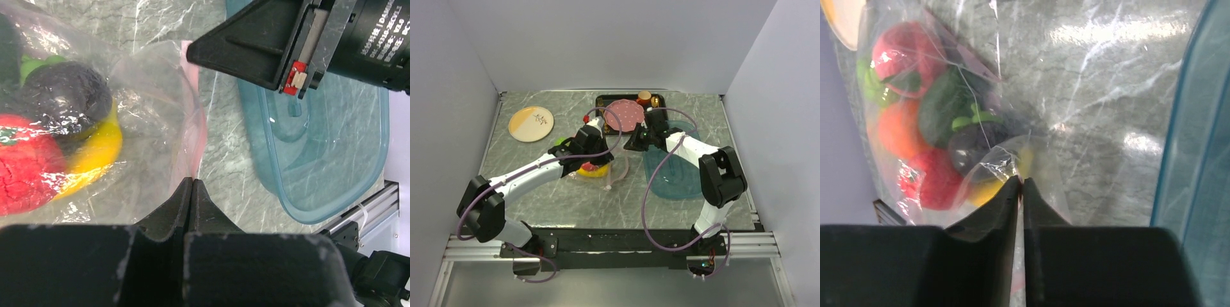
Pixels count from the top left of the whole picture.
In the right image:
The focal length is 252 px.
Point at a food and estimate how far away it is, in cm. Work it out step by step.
Pixel: (915, 129)
Opposite edges: (895, 102), (906, 159)
Size in pixels = sqrt((906 - 895)^2 + (159 - 102)^2) = 58 px
True size: about 6.3 cm
Depth = focal length * true size / size in pixels = 252 * 6.3 / 58 = 27.4 cm
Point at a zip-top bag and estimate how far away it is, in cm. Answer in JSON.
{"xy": [948, 115], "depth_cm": 25.2}
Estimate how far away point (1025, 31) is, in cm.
21.0
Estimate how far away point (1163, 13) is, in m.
0.146
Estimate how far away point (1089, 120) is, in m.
0.199
